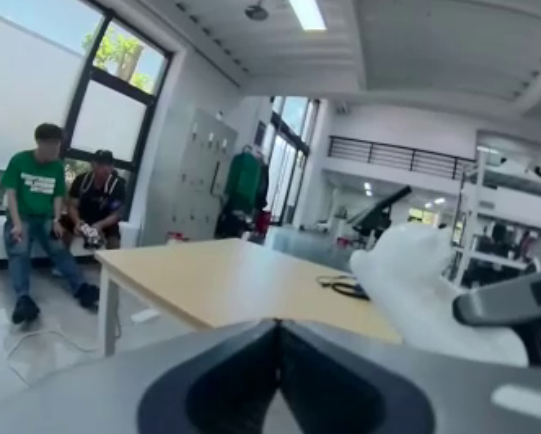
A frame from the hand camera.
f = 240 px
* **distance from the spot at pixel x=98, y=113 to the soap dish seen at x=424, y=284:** 114.3 inches
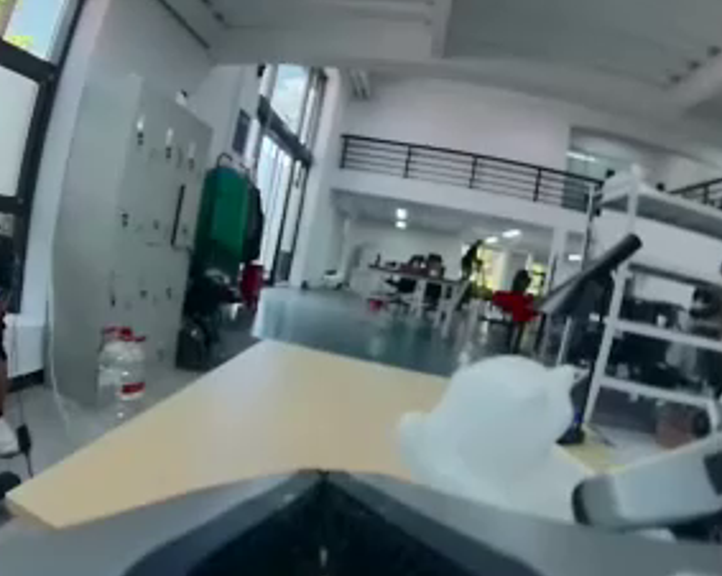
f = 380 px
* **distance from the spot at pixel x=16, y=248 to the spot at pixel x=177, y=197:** 41.2 inches
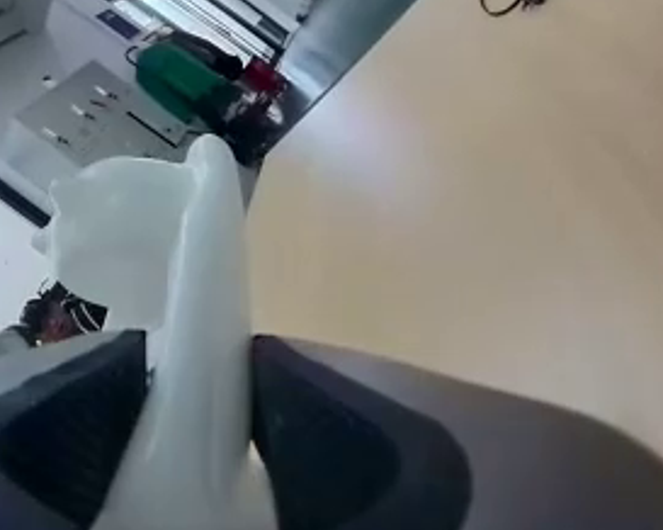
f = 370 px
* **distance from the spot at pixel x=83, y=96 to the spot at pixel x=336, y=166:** 78.3 inches
